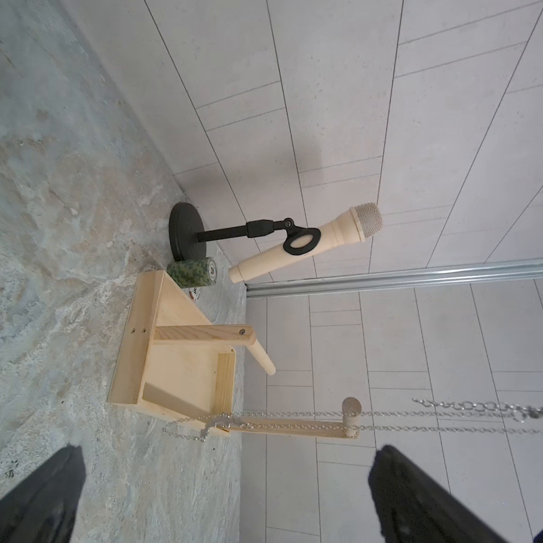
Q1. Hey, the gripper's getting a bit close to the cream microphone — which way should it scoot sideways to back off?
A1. left

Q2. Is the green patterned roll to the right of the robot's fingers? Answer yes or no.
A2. no

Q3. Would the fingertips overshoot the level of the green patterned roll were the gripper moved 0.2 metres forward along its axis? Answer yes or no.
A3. no

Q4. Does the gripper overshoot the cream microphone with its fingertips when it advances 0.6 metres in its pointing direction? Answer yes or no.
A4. yes

